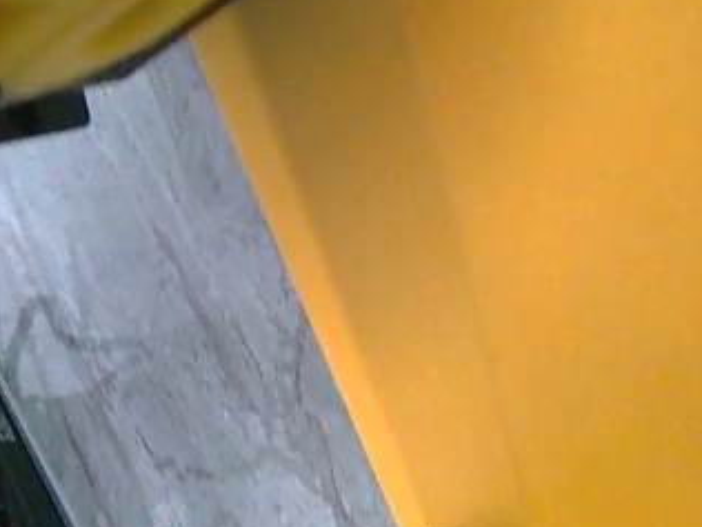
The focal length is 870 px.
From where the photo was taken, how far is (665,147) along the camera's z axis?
61mm

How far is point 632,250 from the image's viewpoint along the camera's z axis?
0.216ft

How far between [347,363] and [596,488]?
40mm

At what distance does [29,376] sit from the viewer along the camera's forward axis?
32.1 cm

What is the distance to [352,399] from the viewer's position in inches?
4.21

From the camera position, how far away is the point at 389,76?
0.086m

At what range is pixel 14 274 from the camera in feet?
1.018

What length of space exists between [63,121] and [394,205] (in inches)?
2.42

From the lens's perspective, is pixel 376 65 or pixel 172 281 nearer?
pixel 376 65

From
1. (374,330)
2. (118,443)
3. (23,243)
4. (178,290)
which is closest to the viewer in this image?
(374,330)

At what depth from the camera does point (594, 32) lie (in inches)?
2.52

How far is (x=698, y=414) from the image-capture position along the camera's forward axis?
0.212ft

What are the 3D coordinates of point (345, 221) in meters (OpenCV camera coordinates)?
(0.000, -0.005, 0.099)

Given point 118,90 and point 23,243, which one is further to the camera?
point 23,243

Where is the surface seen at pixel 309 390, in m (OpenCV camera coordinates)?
(-0.006, 0.018, 0.127)

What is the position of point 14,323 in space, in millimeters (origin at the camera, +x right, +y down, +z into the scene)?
(-123, 22, 329)

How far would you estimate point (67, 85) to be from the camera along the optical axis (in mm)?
95

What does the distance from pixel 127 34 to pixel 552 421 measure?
0.185 ft

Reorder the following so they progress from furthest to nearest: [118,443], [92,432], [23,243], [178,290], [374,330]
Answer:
[23,243], [92,432], [118,443], [178,290], [374,330]

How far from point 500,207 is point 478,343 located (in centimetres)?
1.4

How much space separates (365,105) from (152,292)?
0.338ft

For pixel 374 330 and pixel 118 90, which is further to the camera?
pixel 118 90

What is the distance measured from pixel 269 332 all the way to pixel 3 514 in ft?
0.923
